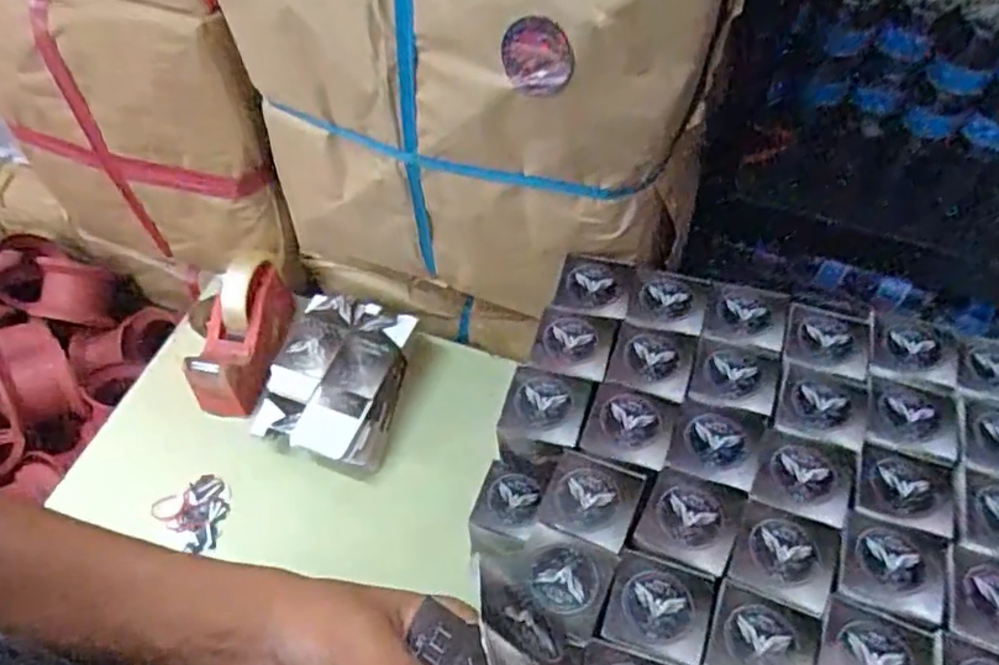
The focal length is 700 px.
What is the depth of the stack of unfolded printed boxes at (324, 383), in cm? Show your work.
Edges: (372, 302), (317, 461)
True span ~ 17.6 cm
Apparent span = sqrt((372 - 317)**2 + (461 - 302)**2) = 168 px
Distance = focal length * true span / apparent span = 700 * 17.6 / 168 = 73.3 cm
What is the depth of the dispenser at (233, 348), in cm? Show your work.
Edges: (267, 259), (203, 411)
True span ~ 18.1 cm
Apparent span = sqrt((267 - 203)**2 + (411 - 259)**2) = 165 px
Distance = focal length * true span / apparent span = 700 * 18.1 / 165 = 76.8 cm
